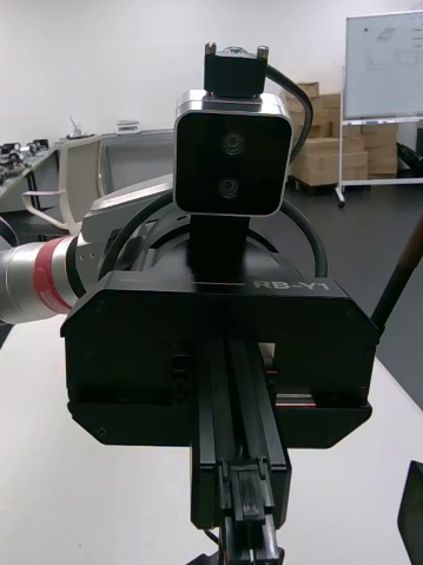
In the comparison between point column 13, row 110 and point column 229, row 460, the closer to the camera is point column 229, row 460.
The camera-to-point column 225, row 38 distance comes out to 4.77 m.
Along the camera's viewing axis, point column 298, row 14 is 4.78 m out.
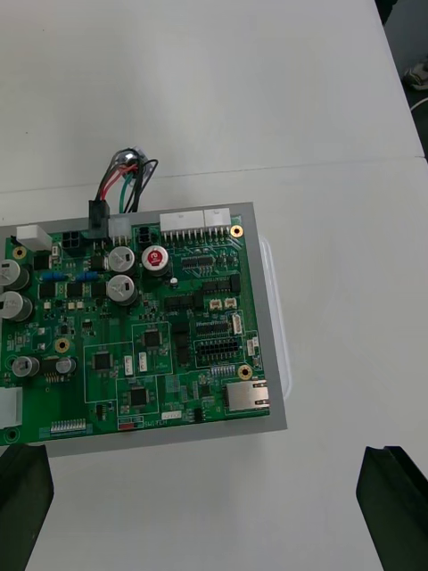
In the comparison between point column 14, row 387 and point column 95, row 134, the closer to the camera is point column 14, row 387.
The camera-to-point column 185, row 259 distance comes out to 0.25 m.
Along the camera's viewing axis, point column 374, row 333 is 0.38 m out.
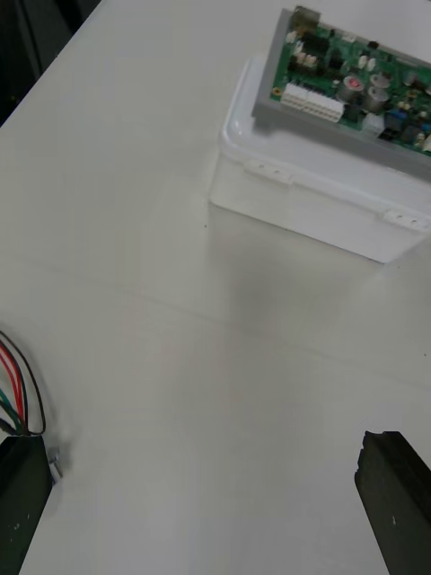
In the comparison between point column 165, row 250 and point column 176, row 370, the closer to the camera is point column 176, row 370.
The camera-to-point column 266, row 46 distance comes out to 0.56 m.
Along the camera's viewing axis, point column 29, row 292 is 0.32 m out.
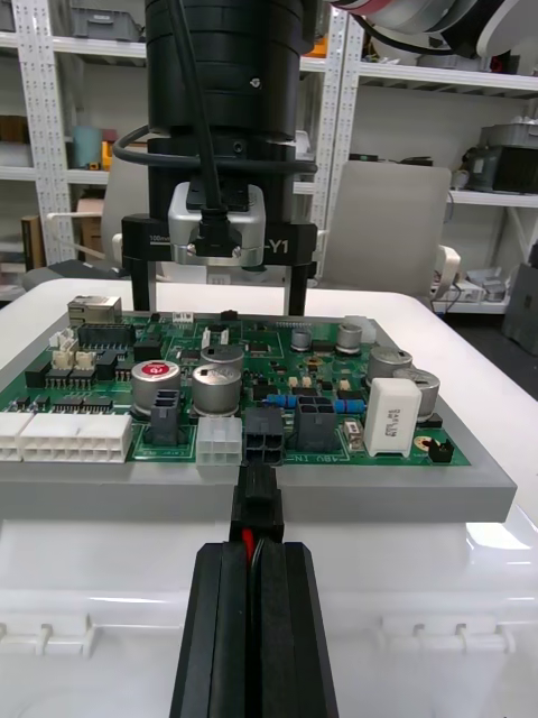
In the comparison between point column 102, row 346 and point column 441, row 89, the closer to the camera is point column 102, row 346.
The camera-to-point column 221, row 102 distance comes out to 0.22 m.
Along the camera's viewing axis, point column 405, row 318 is 0.75 m out.
